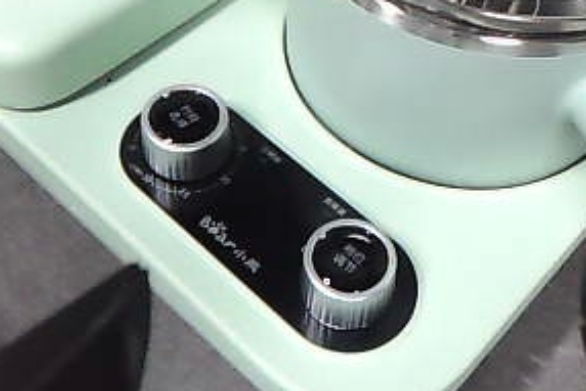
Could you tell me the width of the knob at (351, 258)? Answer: Measured across, the knob at (351, 258) comes to 3.1 cm.
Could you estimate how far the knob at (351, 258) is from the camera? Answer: The depth of the knob at (351, 258) is 31.7 cm.
